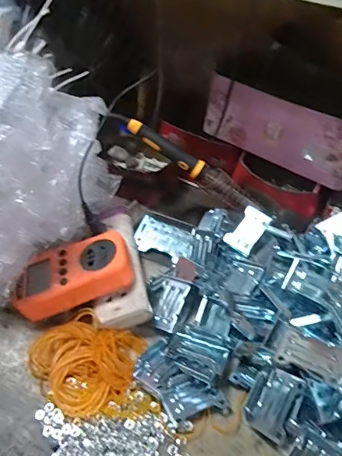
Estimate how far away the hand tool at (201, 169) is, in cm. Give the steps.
Edge pixels: (126, 124), (260, 210)
True span across the line of sight ≈ 20.1 cm
Apparent span = √((260 − 126)² + (210 − 124)²) = 159 px
Focal length ≈ 410 px
Depth = focal length × true span / apparent span = 410 × 20.1 / 159 = 51.8 cm
